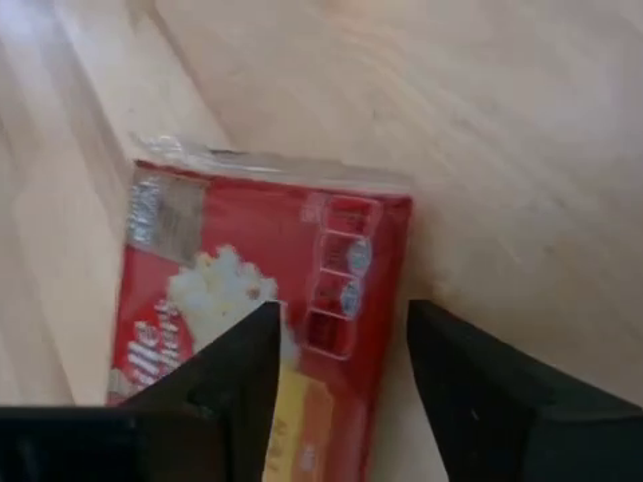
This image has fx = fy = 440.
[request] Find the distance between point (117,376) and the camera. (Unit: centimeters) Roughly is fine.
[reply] ~14 centimeters.
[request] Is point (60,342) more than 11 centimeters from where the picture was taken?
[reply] Yep.
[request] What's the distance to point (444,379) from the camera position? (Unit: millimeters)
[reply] ~86 millimeters.
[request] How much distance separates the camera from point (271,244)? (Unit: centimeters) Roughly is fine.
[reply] ~11 centimeters.
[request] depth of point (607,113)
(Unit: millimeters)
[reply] ~90 millimeters.
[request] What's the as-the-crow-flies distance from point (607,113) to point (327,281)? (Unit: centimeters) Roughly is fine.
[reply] ~7 centimeters.
